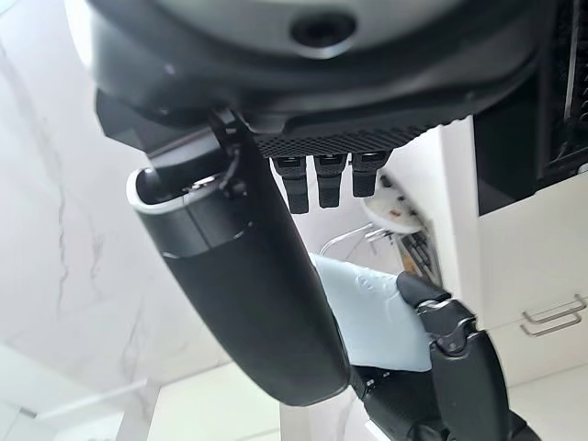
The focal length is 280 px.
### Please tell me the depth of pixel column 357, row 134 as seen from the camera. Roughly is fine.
81mm

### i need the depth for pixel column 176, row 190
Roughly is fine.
61mm

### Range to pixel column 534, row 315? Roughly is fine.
585mm

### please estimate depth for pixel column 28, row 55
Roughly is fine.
618mm

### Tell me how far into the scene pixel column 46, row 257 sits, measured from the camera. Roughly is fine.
919mm

